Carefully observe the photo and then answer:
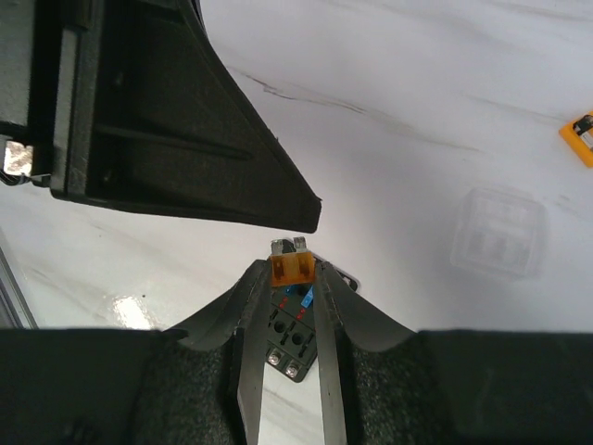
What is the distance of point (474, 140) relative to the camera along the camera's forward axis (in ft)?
0.995

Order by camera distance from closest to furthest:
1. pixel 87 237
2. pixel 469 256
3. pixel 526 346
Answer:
pixel 526 346 → pixel 469 256 → pixel 87 237

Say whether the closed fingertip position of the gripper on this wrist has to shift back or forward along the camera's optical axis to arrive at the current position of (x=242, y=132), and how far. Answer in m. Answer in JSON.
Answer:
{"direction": "back", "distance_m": 0.029}

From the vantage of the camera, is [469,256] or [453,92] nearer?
[469,256]

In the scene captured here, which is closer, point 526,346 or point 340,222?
point 526,346

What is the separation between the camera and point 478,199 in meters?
0.289

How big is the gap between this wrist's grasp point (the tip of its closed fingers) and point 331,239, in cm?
14.7

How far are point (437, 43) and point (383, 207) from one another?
0.553 ft

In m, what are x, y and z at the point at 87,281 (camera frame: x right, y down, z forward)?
(-0.179, 0.048, 0.306)

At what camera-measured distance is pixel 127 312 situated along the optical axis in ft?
0.958

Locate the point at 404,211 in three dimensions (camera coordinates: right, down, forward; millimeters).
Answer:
(85, -10, 293)

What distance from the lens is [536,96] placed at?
12.12 inches

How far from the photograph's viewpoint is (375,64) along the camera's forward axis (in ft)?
1.094

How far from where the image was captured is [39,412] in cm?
2.9

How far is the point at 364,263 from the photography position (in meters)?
0.284

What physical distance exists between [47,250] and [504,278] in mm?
381

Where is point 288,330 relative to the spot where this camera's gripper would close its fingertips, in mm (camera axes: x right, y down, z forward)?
(-2, 56, 106)

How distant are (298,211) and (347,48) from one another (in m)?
0.269

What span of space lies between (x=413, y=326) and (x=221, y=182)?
0.669ft

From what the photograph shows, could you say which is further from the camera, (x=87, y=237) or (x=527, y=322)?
(x=87, y=237)

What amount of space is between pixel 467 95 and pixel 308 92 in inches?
5.51

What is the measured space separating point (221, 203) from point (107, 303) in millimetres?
229

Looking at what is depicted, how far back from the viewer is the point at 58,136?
100mm

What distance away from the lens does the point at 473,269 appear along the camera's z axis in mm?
275

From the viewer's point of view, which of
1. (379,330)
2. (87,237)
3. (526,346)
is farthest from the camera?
(87,237)

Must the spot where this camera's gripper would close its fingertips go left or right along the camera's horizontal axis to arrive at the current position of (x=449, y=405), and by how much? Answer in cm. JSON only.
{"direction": "right", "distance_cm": 1.8}

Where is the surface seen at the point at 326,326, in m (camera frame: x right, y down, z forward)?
(0.006, 0.022, 0.080)
